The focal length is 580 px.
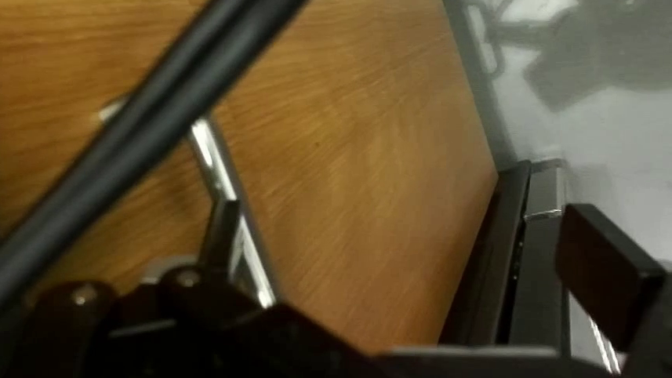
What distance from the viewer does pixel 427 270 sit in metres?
0.446

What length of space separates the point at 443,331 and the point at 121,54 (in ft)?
1.103

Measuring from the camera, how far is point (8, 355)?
11.0cm

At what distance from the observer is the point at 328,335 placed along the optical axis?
93mm

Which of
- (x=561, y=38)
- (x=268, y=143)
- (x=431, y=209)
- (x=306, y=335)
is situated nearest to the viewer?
(x=306, y=335)

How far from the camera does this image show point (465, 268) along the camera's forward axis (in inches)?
21.58

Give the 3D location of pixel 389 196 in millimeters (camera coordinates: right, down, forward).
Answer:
(37, 5, 408)

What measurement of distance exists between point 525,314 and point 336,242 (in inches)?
8.20

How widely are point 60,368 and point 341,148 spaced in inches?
10.65

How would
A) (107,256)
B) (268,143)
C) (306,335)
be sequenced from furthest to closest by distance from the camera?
1. (268,143)
2. (107,256)
3. (306,335)

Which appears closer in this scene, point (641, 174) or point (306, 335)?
point (306, 335)

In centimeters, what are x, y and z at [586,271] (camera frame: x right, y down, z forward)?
(6.3, 2.1, 15.1)

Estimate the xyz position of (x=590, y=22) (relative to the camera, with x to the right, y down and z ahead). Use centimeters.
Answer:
(36.6, -24.1, 84.4)

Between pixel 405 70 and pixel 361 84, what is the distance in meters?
0.122

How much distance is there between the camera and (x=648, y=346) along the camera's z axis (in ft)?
0.307

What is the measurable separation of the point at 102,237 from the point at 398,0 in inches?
18.10

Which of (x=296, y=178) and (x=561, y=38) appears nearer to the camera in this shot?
(x=296, y=178)

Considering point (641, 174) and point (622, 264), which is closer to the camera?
point (622, 264)

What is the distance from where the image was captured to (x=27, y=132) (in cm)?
14.5

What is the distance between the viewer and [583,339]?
46.4 centimetres

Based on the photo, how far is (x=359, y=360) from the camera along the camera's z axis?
87mm

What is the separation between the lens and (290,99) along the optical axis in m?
0.302

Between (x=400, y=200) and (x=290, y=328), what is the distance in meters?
0.339
